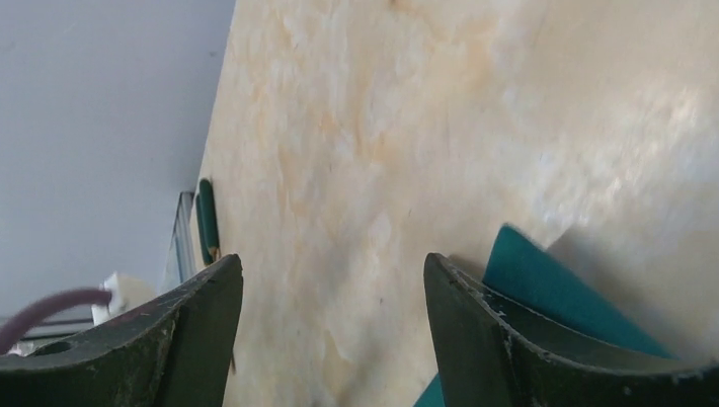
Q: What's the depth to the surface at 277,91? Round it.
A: The depth is 28 centimetres.
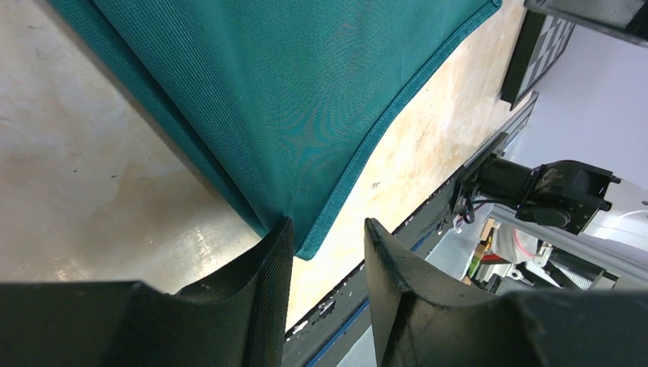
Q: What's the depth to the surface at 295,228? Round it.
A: The depth is 17 centimetres.
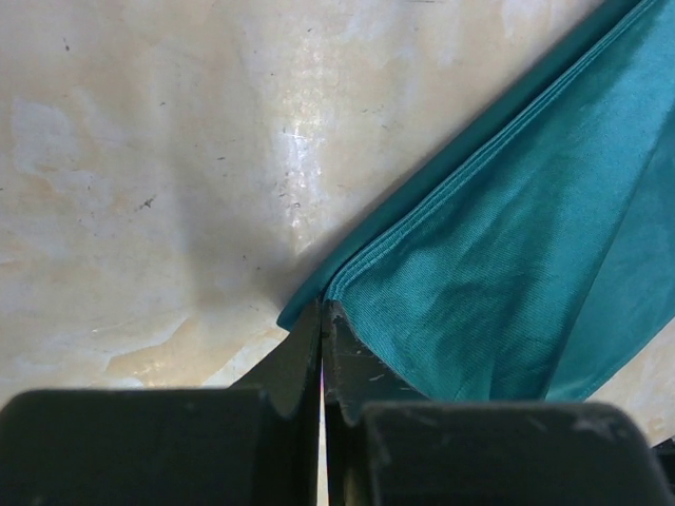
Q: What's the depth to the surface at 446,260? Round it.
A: The depth is 18 centimetres.
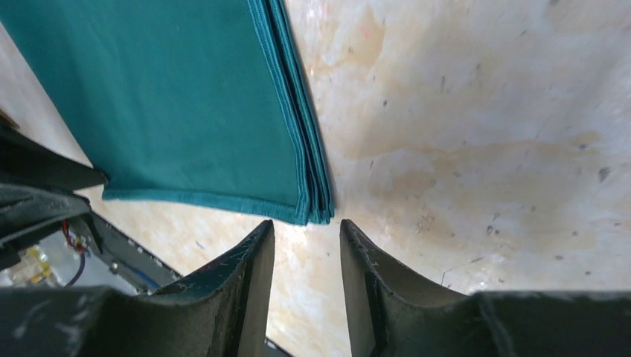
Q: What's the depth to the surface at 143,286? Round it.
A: The depth is 42 centimetres.
